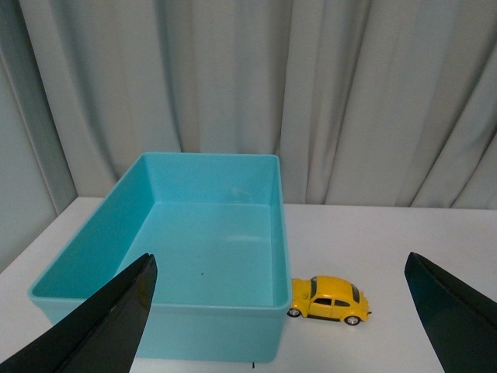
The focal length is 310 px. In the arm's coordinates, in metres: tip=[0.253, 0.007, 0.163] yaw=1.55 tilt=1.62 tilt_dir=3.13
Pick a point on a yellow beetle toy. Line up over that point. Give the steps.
Yellow beetle toy: at (326, 298)
Where the gripper would land: below the image
Error right in the image ≈ 0.086 m
Error up in the image ≈ 0.179 m
Image right, in the arm's axes = (cos(yaw), sin(yaw)) = (cos(1.55), sin(1.55)) = (0.021, 1.000)
Image up, in the arm's axes = (-sin(yaw), cos(yaw)) = (-1.000, 0.021)
Move = error right * image right + error up * image up = 0.086 * (0.021, 1.000) + 0.179 * (-1.000, 0.021) = (-0.177, 0.090) m
Target = tip + move = (0.253, 0.007) + (-0.177, 0.090) = (0.076, 0.097) m
Length of the move = sqrt((-0.177)^2 + 0.090^2) = 0.199 m
Already lined up (within 0.02 m)? 0.199 >= 0.02, so no
